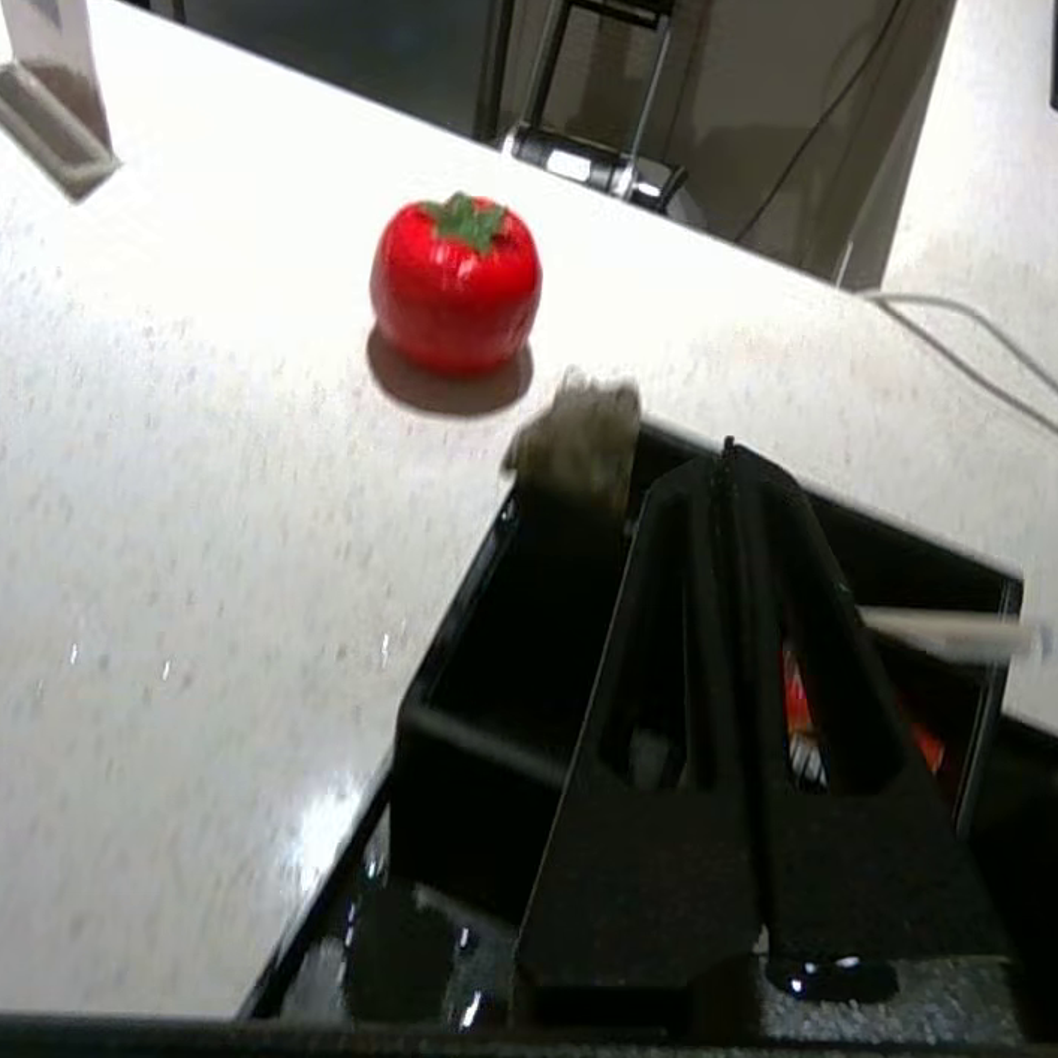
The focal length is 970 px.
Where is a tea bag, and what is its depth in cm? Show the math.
Position in the image: (576, 436)
Opposite edges: (535, 417), (633, 454)
Size in pixels = √((633 − 535)² + (454 − 417)²) = 105 px
Physical size ≈ 3.3 cm
Depth = focal length × physical size ÷ size in pixels = 970 × 3.3 ÷ 105 = 30.5 cm
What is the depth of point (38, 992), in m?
0.261
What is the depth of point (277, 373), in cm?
42.0
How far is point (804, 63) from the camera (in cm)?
157.0
